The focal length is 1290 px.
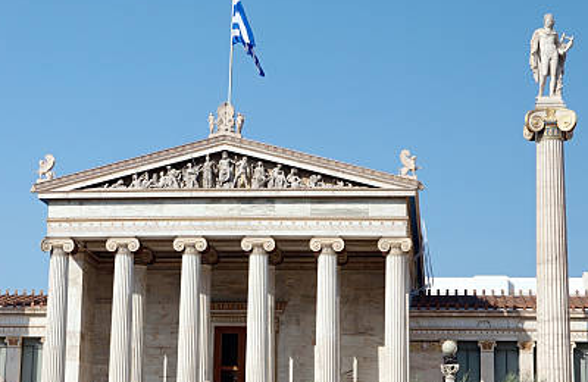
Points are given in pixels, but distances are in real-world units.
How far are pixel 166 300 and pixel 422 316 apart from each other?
10325mm

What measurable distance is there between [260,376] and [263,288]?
3.18m

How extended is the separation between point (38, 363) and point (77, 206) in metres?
8.84

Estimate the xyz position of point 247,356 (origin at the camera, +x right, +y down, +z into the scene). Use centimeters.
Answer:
(-165, 591, 4604)

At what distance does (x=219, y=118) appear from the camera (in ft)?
159

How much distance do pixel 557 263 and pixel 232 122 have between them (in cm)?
1302

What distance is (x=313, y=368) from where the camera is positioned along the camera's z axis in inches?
1996

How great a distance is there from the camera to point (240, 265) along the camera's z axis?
5243 centimetres

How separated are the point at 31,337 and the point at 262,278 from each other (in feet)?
39.5

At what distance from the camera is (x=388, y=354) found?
150ft

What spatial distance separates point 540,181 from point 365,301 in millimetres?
9846

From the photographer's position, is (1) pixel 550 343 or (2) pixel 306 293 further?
(2) pixel 306 293

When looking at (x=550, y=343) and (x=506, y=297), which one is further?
(x=506, y=297)

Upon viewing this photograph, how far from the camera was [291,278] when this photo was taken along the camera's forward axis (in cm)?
5229

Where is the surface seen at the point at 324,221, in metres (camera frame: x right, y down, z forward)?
(1.09, 1.09, 46.86)

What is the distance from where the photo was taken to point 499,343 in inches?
2028

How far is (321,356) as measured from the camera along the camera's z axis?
45762mm

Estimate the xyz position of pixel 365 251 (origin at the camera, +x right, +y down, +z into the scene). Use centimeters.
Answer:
(273, 234, 4961)

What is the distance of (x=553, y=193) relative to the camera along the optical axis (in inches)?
1755

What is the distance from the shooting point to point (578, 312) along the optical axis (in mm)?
50657
